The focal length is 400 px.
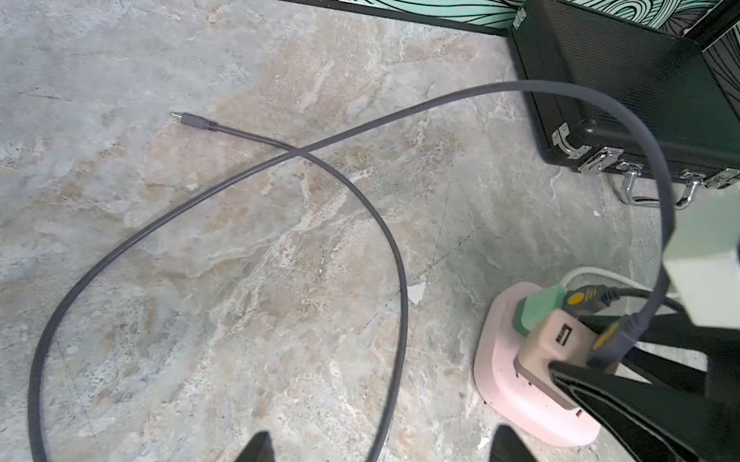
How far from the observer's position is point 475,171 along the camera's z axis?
0.41 m

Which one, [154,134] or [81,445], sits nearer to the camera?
[81,445]

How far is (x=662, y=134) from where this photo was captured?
0.42 m

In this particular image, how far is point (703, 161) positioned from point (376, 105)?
389 millimetres

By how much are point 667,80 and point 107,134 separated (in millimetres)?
605

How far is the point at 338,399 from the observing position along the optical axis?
28.3cm

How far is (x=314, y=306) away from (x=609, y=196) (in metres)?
0.36

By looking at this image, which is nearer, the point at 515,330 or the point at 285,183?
the point at 515,330

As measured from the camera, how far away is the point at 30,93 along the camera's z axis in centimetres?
30.5

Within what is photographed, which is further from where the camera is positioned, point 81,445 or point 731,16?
point 731,16

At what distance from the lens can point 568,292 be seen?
0.27 m

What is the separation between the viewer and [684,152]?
17.12 inches

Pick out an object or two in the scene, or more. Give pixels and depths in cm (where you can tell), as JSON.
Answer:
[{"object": "pink power strip", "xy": [494, 344], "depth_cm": 30.1}, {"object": "grey cable", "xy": [403, 275]}]

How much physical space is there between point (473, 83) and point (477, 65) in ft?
0.10

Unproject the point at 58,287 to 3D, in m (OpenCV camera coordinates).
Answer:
(-0.196, 0.032, 0.261)

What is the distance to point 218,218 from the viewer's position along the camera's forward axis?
30.9cm

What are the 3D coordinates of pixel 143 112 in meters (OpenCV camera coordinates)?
(-0.181, -0.090, 0.325)

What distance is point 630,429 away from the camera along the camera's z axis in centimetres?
18.9
